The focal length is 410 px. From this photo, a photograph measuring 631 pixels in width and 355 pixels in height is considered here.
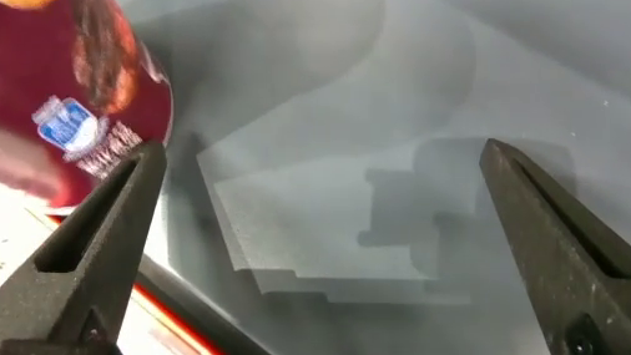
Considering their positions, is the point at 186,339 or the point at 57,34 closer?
the point at 57,34

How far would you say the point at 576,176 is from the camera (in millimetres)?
141

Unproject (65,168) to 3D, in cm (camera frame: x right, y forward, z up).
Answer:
(-7.0, 11.1, 0.2)

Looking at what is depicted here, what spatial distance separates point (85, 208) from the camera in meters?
0.092

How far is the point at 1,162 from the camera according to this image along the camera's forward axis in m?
0.095

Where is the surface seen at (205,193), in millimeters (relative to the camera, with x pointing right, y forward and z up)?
(-36, 135, -6)

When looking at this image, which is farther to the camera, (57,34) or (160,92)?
(160,92)

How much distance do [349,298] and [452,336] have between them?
0.031 meters

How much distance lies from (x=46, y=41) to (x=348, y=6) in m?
0.109

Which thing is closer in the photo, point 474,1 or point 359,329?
point 359,329

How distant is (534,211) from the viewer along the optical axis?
0.099 m

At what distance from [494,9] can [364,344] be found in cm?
13.1

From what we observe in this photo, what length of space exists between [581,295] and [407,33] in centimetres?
10.8

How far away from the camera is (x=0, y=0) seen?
0.231ft

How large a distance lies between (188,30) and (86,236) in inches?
3.79

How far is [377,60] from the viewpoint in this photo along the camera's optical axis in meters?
0.152

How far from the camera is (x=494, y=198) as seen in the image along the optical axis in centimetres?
12.1

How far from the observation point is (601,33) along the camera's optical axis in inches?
6.19

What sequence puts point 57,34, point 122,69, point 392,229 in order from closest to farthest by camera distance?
point 57,34 → point 122,69 → point 392,229

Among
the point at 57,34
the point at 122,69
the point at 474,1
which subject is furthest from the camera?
the point at 474,1

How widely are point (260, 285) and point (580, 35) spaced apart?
14.7 cm

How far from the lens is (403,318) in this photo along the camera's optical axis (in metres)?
0.126

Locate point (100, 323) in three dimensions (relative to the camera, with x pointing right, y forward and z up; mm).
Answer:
(-43, 81, -29)
